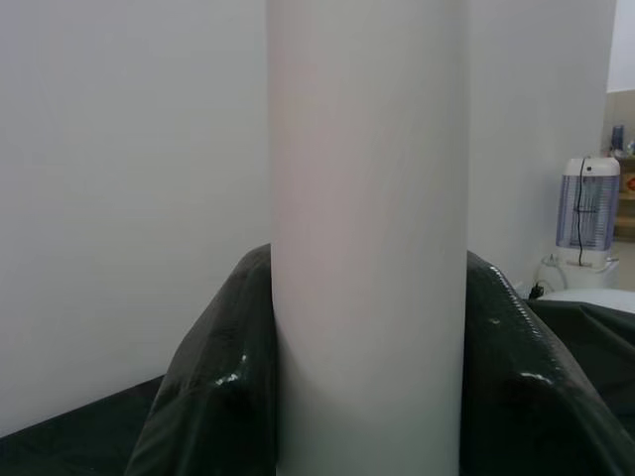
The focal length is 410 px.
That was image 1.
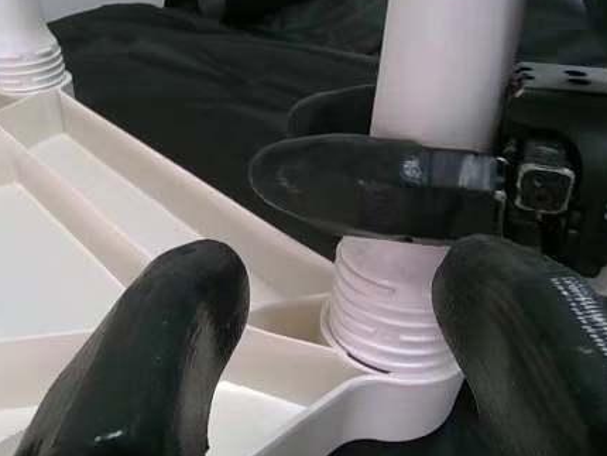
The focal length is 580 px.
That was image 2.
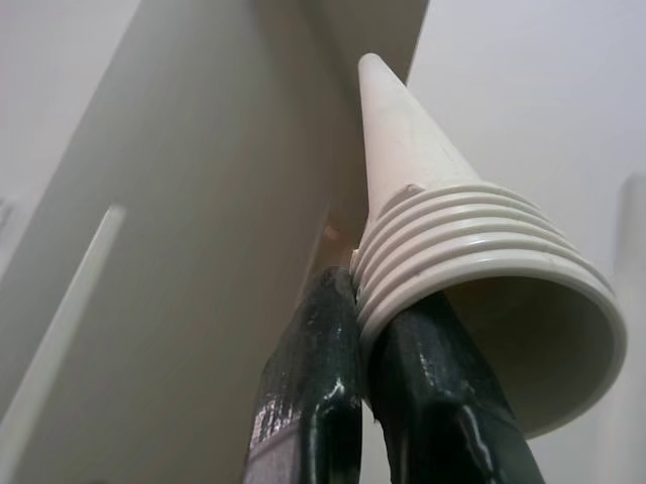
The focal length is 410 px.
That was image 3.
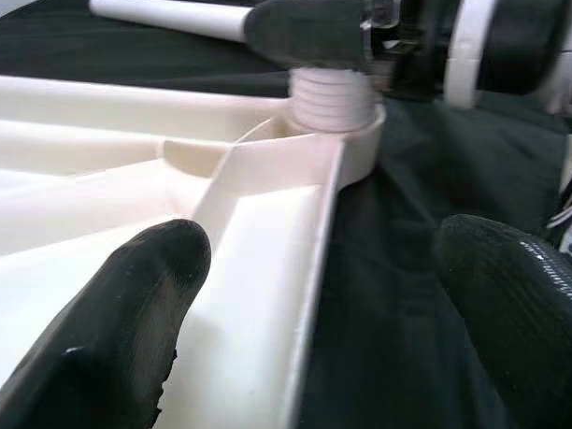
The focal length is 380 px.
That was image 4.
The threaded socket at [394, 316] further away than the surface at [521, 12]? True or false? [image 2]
True
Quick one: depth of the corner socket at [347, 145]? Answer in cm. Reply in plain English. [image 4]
The camera sees the corner socket at [347, 145] at a depth of 19.5 centimetres.
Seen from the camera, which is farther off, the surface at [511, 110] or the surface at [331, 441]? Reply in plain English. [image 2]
Given the surface at [511, 110] and the surface at [331, 441], the farther one from the lens is the surface at [331, 441].
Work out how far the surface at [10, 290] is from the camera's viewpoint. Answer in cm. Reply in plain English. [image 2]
The surface at [10, 290] lies at roughly 26.0 centimetres from the camera.
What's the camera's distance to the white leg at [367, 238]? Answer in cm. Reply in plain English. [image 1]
The depth of the white leg at [367, 238] is 5.9 centimetres.
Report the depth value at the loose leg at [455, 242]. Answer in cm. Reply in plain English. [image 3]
The loose leg at [455, 242] is at a depth of 6.5 centimetres.
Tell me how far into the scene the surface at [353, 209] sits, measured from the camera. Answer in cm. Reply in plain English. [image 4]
The distance between the lens and the surface at [353, 209] is 20.6 centimetres.
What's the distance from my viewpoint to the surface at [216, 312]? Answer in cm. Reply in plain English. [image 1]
The surface at [216, 312] is at a depth of 6.4 centimetres.
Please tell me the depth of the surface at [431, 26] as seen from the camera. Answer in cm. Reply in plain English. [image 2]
The surface at [431, 26] lies at roughly 16.6 centimetres from the camera.
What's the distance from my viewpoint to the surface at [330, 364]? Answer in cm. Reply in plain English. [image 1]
The surface at [330, 364] has a depth from the camera of 6.2 centimetres.
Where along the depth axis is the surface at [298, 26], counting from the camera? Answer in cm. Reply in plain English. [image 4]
From where the picture was taken, the surface at [298, 26] is about 16.0 centimetres away.
